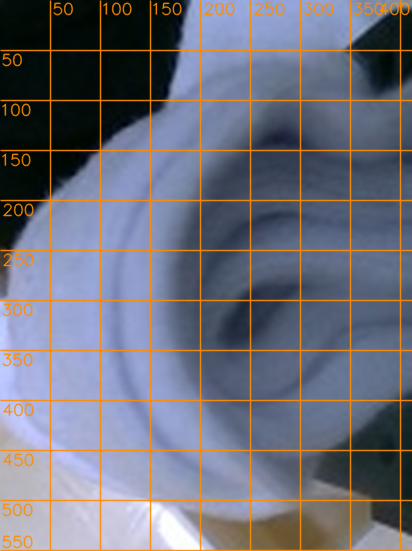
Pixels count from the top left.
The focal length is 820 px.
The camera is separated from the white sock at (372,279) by 7.0 centimetres.
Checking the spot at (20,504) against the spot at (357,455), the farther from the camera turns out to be the spot at (20,504).
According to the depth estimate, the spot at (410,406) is 7.0 centimetres from the camera.
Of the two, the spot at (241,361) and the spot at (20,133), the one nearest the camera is the spot at (241,361).
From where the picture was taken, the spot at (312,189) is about 7.1 centimetres away.
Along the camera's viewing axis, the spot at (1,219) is 11.9 centimetres out.
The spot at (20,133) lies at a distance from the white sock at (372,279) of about 5.6 centimetres.
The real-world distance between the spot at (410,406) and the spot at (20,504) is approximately 10.6 centimetres.
